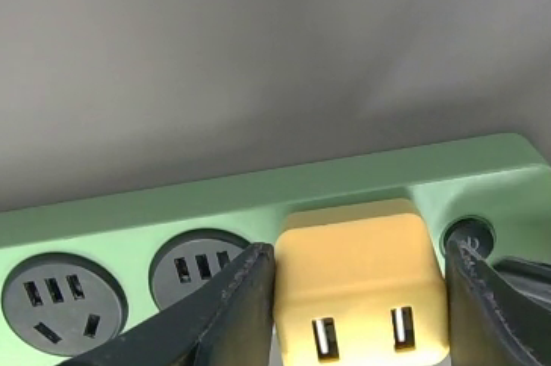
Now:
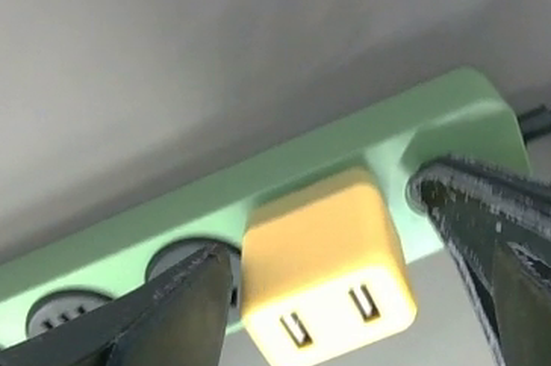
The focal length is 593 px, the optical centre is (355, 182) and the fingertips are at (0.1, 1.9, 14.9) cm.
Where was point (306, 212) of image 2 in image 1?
[348, 228]
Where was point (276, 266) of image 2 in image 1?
[313, 272]
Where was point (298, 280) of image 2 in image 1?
[339, 288]
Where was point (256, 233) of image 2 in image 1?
[291, 238]
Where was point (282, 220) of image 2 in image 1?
[321, 231]
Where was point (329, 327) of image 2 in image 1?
[358, 344]
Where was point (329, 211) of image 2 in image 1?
[374, 232]
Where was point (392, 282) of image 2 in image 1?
[435, 312]
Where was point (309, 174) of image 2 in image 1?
[350, 195]
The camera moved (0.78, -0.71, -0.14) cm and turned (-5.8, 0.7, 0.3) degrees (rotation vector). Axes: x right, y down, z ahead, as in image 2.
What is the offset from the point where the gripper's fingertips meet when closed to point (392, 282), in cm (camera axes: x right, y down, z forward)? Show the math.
Same point in image 1: (435, 312)
Lens distortion: small
Without the rotation = (435, 312) rotated by (5.8, -0.7, -0.3) degrees = (427, 250)
Disparity in x = 427 - 392 = 35 px
Pixels from centre = 427 - 355 = 72 px
Depth = (focal length · move right - pixels from centre · move ahead) / disparity = (593 · 0.78 - 72 · (-0.14)) / 35 = (462.54 - (-10.08)) / 35 = 472.62 / 35 = 13.5 cm
Right of the camera = (x - centre x) · depth / focal length = (392 - 355) · 13.5 / 593 = 0.8 cm
Down from the camera = (y - centre y) · depth / focal length = (282 - 182) · 13.5 / 593 = 2.3 cm
Offset = (right, down, depth) - fingertips = (0.8, 2.3, 13.5) - (0.1, 1.9, 14.9) = (0.7, 0.4, -1.4) cm
Would the fingertips close on that exact spot? yes
